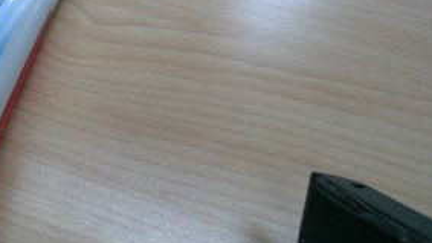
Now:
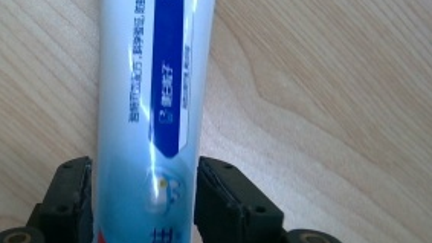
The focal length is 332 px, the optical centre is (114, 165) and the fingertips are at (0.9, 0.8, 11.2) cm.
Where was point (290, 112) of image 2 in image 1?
[130, 26]
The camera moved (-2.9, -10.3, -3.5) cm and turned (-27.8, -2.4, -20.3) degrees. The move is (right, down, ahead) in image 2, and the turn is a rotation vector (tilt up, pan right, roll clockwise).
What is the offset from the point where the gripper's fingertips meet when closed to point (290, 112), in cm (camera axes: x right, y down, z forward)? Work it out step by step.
Same point in image 1: (130, 26)
Lens distortion: small
Corrected for the turn = (130, 26) rotated by (27.8, 2.4, 20.3) degrees = (259, -208)
Disparity in y = -208 - 112 = -320 px
Pixels from centre = -208 - 165 = -373 px
Depth = (focal length * move down - pixels from centre * move ahead) / disparity = (332 * (-10.3) - (-373) * (-3.5)) / (-320) = (-3419.6 - 1305.5) / (-320) = -4725.1 / (-320) = 14.8 cm
Right of the camera = (x - centre x) * depth / focal length = (290 - 114) * 14.8 / 332 = 7.8 cm
Down from the camera = (y - centre y) * depth / focal length = (112 - 165) * 14.8 / 332 = -2.4 cm
Offset = (right, down, depth) - fingertips = (7.8, -2.4, 14.8) - (0.9, 0.8, 11.2) = (6.9, -3.2, 3.6) cm
Between the fingers? no
